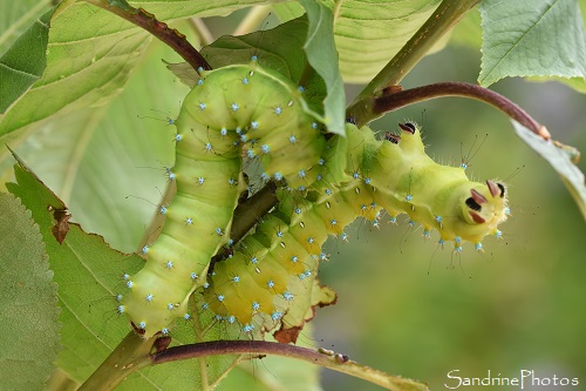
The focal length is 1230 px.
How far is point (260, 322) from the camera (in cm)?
25.0
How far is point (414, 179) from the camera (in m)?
0.217
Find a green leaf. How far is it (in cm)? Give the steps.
Location: (99, 303)
Opposite edges: (7, 183), (190, 388)
Apparent span = sqrt((190 - 7)^2 + (388 - 183)^2) = 275 px
Physical span ≈ 5.5 cm
Distance from the camera = focal length * physical span / apparent span = 1230 * 5.5 / 275 = 24.6 cm
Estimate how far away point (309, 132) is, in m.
0.215
